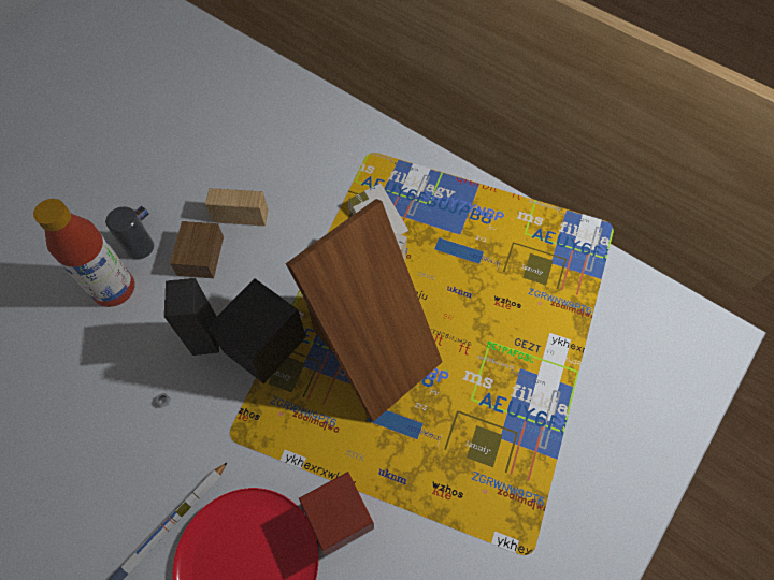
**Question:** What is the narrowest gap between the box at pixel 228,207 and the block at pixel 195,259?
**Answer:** 0.020 m.

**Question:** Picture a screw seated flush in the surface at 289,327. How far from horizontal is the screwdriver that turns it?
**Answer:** 1 deg.

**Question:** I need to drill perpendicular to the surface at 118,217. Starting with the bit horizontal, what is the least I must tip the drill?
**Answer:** 90 deg.

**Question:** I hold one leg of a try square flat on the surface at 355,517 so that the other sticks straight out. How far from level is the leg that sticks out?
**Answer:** 90 deg.

